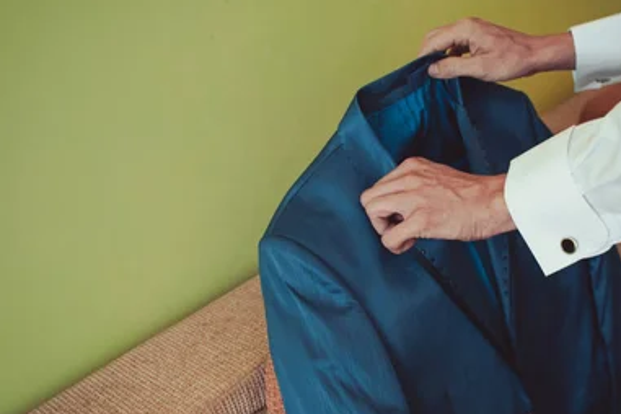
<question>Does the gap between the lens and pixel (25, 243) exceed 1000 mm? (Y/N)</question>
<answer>N</answer>
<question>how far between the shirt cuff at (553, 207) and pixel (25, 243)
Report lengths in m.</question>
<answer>My estimate is 0.435 m.</answer>
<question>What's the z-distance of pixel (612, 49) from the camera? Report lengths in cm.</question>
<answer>Around 92.1 cm.</answer>
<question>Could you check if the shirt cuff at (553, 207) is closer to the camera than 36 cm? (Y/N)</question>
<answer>N</answer>
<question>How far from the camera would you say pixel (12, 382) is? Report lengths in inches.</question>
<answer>Approximately 29.3 in.</answer>
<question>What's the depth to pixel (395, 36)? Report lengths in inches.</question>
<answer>It's about 39.0 in away.</answer>
